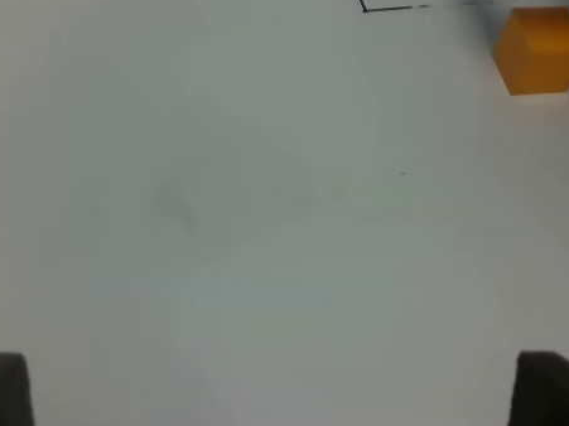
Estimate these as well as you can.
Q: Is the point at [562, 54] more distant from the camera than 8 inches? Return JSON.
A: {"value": true}
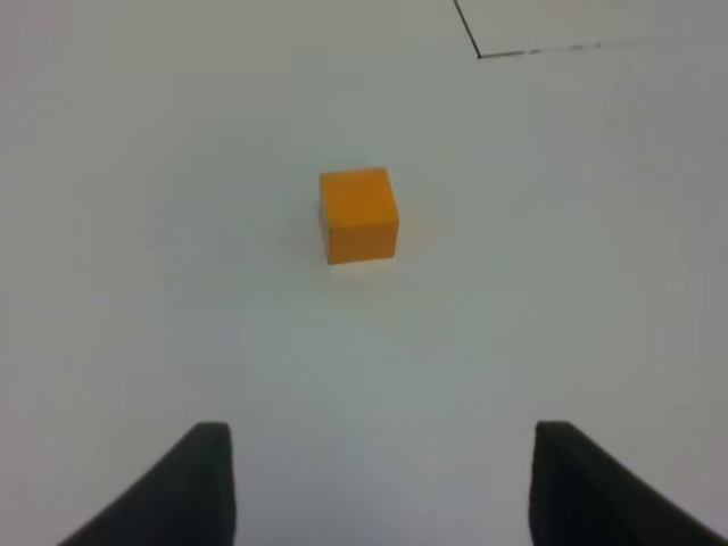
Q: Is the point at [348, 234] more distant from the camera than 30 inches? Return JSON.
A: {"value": false}
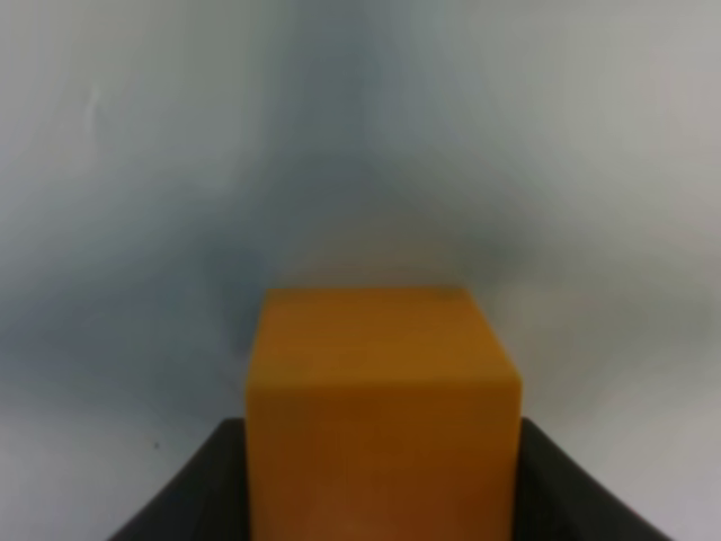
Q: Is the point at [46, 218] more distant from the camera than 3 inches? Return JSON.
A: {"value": true}
